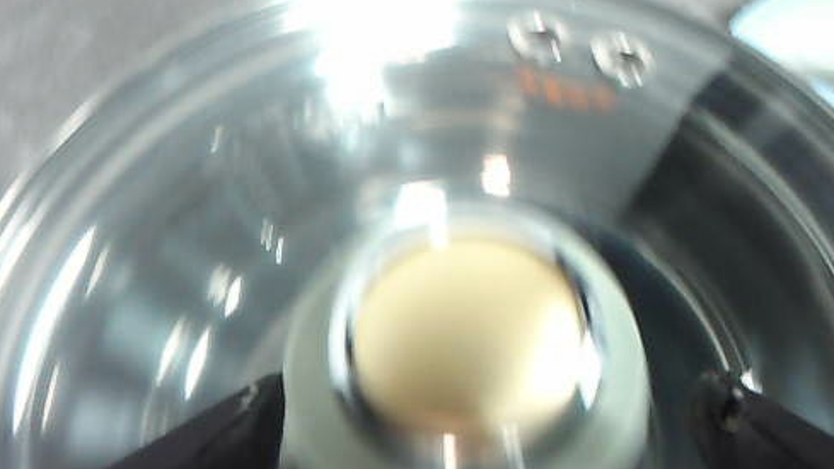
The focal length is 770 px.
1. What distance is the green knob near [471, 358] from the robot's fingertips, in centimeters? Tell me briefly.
The gap from the gripper tips to the green knob near [471, 358] is around 1.0 centimeters.
